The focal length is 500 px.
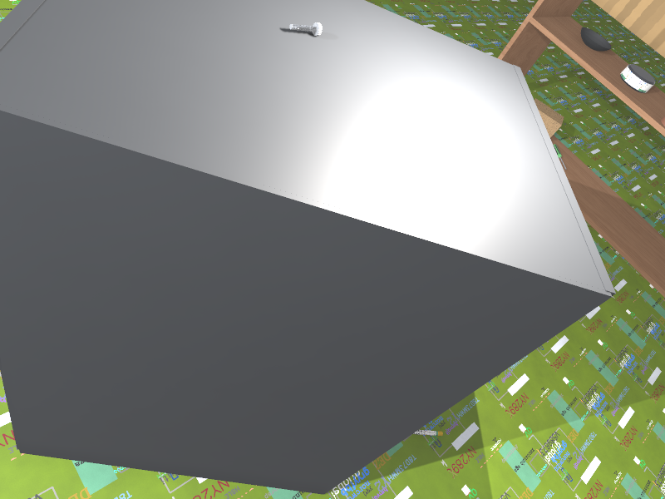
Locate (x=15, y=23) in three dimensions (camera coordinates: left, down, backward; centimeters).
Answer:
(16.9, -12.0, -26.8)

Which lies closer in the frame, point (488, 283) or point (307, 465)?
point (488, 283)

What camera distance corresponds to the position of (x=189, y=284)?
328 mm

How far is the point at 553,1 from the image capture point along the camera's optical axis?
139.2 centimetres

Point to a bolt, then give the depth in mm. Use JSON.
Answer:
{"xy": [308, 28], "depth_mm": 381}

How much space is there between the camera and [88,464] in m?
0.610

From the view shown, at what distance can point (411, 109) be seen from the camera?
1.238 ft

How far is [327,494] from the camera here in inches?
27.45

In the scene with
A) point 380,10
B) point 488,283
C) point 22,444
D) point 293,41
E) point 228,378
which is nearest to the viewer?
point 488,283

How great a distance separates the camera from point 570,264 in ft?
1.092

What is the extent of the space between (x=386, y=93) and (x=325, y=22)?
88 mm

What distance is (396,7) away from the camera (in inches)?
73.97

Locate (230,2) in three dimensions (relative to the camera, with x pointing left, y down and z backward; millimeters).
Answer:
(75, -182, -370)

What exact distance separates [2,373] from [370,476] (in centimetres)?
50.8

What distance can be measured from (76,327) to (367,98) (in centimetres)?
27.3

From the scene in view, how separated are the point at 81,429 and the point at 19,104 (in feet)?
1.337

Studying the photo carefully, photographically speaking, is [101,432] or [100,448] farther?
[100,448]

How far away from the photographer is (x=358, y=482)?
724mm
